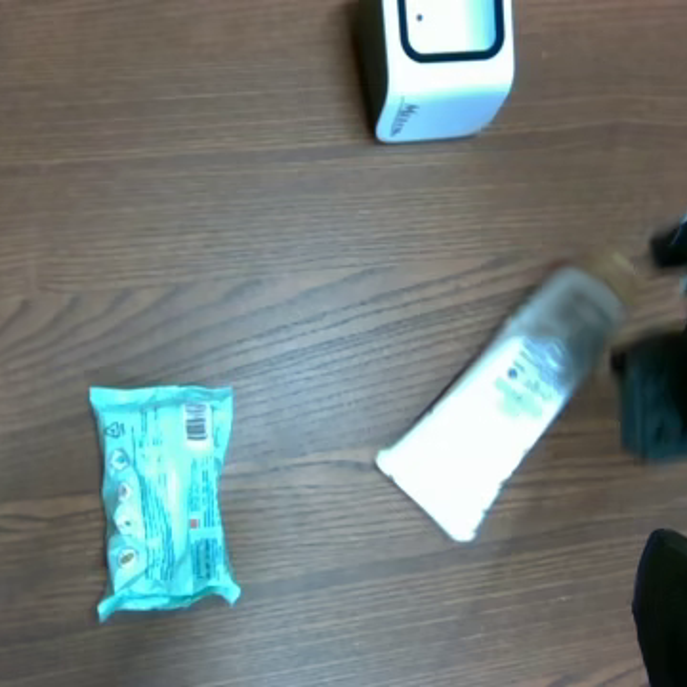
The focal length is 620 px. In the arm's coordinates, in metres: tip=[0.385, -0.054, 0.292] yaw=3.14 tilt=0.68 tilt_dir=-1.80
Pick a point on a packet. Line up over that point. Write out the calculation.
Packet: pixel (165, 500)
Where the gripper would land: (212, 498)
Error right in the picture: about -0.027 m
Error up in the picture: about -0.002 m
Picture right, in the arm's axes = (cos(yaw), sin(yaw)) = (cos(3.14), sin(3.14)) = (-1.000, 0.002)
Picture up, in the arm's axes = (-sin(yaw), cos(yaw)) = (-0.002, -1.000)
Move = error right * picture right + error up * picture up = -0.027 * (-1.000, 0.002) + (-0.002) * (-0.002, -1.000) = (0.027, 0.002) m
New position = tip + move = (0.385, -0.054) + (0.027, 0.002) = (0.412, -0.052) m
Length of the move = sqrt(0.027^2 + 0.002^2) = 0.027 m
Already lined up (within 0.02 m)? 0.027 >= 0.02, so no
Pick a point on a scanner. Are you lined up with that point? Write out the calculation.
Scanner: pixel (437, 69)
Where the gripper would land: (212, 498)
Error right in the picture: about 0.129 m
Error up in the picture: about 0.266 m
Picture right, in the arm's axes = (cos(yaw), sin(yaw)) = (cos(3.14), sin(3.14)) = (-1.000, 0.002)
Picture up, in the arm's axes = (-sin(yaw), cos(yaw)) = (-0.002, -1.000)
Move = error right * picture right + error up * picture up = 0.129 * (-1.000, 0.002) + 0.266 * (-0.002, -1.000) = (-0.130, -0.266) m
New position = tip + move = (0.385, -0.054) + (-0.130, -0.266) = (0.255, -0.320) m
Length of the move = sqrt((-0.130)^2 + (-0.266)^2) = 0.296 m
Lined up (within 0.02 m)? 0.296 >= 0.02, so no
